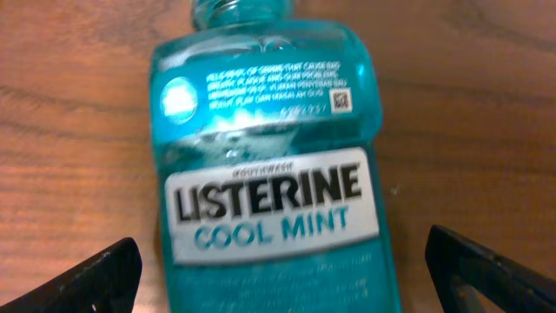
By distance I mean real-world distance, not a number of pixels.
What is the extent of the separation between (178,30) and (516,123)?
13.6 centimetres

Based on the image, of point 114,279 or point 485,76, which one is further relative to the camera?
point 485,76

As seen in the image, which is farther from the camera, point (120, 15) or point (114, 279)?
point (120, 15)

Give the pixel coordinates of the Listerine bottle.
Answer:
(270, 175)

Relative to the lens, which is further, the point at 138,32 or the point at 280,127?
the point at 138,32

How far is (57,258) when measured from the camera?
0.101 m

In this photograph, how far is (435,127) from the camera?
108mm

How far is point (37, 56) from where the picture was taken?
10.8 cm

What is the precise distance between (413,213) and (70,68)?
14.3 cm

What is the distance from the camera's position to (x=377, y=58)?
0.111m

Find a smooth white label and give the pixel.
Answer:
(271, 207)

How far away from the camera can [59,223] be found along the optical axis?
0.102 m

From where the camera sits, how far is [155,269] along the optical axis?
10.3cm

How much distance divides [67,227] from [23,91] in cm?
5.4

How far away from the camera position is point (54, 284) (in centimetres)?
6.5

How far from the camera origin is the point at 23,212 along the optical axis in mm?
102

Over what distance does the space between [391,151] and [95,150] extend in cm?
11.1

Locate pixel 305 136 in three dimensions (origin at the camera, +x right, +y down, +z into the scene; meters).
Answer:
(0.008, -0.005, 0.072)

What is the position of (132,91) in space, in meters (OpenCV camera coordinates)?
(-0.054, -0.024, 0.107)
